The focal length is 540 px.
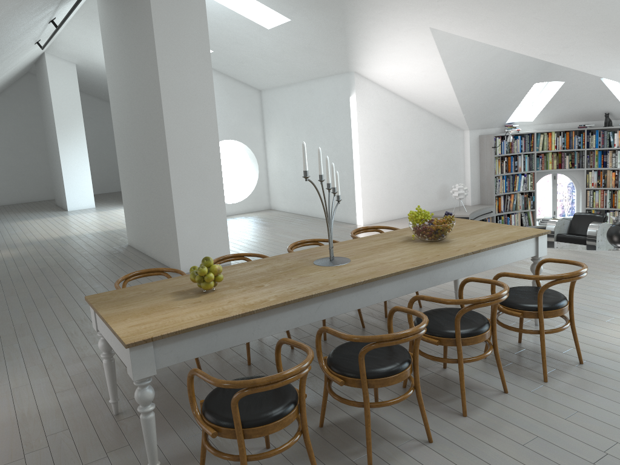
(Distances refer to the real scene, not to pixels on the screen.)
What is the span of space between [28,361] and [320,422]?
2.72 m

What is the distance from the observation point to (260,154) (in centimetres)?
1186

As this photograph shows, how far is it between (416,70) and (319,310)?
5887 millimetres

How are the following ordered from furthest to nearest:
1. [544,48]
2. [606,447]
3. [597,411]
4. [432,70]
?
[432,70] → [544,48] → [597,411] → [606,447]

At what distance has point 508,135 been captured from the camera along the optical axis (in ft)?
32.8

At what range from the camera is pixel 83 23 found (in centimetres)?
1043

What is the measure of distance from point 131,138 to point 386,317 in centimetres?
506

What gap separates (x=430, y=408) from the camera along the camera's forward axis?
3.29 meters

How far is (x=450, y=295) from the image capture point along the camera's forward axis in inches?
211

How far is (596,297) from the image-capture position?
499 cm

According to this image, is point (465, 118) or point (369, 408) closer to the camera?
point (369, 408)

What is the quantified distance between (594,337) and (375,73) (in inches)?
227

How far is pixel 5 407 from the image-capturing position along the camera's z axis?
3.69 meters

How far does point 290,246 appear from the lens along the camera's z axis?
477 cm

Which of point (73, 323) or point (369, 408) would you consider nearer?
point (369, 408)

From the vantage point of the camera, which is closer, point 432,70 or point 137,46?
point 137,46

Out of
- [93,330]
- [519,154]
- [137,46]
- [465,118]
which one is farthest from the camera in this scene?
[519,154]

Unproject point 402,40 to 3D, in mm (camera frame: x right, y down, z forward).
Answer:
(1244, -2373, 7231)

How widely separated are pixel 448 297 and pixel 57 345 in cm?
366

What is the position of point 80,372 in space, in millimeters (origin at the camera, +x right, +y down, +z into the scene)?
(-1778, 1213, 4165)

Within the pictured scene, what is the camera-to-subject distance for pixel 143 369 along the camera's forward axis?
8.60 feet

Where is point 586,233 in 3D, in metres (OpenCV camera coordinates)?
(4.52, 0.28, 8.78)

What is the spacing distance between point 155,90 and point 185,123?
549 mm
